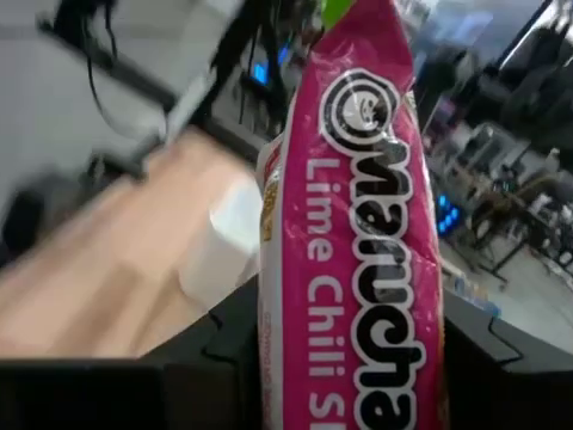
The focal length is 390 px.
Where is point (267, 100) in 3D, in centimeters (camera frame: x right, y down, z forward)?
(-3.2, -20.3, 69.5)

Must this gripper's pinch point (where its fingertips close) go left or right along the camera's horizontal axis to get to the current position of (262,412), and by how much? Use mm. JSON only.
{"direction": "left", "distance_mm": 19}

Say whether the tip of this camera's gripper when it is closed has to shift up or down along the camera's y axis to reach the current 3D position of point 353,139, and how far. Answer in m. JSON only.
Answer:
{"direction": "up", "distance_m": 0.033}

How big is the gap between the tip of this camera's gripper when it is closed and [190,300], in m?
0.294

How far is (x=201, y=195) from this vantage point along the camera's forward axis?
0.557 metres

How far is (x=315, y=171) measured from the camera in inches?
2.84

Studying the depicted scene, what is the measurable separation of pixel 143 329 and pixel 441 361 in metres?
0.302

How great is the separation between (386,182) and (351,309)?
0.078 ft

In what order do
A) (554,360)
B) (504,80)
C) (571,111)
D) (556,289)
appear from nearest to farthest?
(554,360)
(571,111)
(504,80)
(556,289)

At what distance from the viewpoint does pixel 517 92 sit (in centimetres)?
40.7

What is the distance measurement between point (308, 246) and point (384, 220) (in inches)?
0.57

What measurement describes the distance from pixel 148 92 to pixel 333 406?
2.393 feet

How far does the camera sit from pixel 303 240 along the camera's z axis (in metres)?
0.069

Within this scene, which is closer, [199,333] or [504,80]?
[199,333]

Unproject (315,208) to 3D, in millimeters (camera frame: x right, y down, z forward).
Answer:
(5, -1, 70)

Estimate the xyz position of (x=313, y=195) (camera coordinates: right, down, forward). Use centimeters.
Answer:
(0.5, -0.4, 7.1)

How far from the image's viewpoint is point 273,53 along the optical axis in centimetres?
65.1

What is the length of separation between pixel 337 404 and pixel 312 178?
39 millimetres

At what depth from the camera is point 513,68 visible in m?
0.501

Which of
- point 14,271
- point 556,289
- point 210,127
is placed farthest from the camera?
point 556,289

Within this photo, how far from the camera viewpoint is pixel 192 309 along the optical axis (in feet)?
1.210

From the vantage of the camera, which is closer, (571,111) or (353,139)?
(353,139)

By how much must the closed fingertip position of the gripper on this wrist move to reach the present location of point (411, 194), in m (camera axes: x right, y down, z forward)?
(0.008, -0.023, -0.039)

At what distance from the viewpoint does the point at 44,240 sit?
0.331 m

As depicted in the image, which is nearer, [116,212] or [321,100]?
[321,100]

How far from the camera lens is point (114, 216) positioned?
413mm

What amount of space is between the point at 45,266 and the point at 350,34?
0.322m
